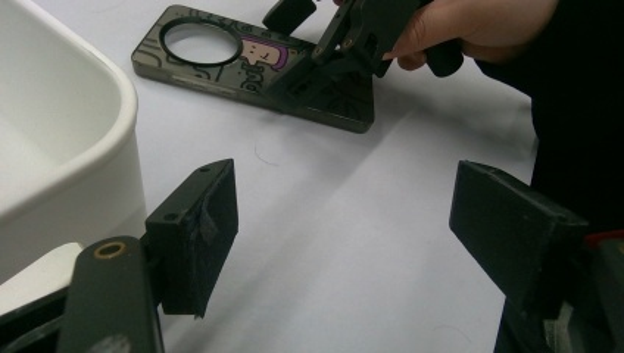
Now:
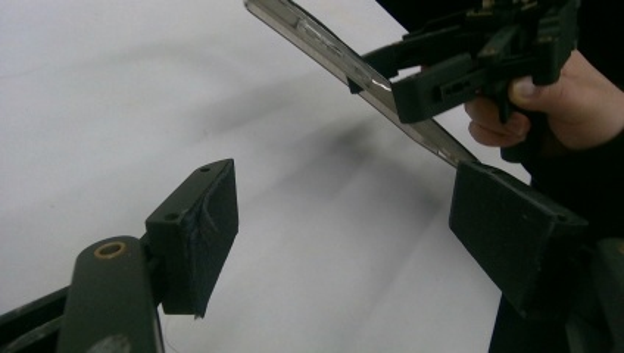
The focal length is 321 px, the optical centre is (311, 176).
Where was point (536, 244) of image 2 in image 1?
on the gripper
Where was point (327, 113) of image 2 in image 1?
hidden
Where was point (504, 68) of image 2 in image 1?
moved
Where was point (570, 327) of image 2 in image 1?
on the gripper
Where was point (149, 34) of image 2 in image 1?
out of view
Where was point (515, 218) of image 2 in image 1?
on the gripper
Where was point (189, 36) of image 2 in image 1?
out of view
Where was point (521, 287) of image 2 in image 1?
on the gripper
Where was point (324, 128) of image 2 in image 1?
hidden
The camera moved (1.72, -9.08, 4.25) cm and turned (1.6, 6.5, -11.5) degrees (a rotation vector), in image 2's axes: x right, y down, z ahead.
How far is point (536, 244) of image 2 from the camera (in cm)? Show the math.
Match in image 1: it moves with the camera, so can't triangulate
Estimated depth ≈ 7.4 cm
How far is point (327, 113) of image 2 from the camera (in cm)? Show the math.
Match in image 1: hidden, so can't triangulate
Estimated depth ≈ 29.2 cm
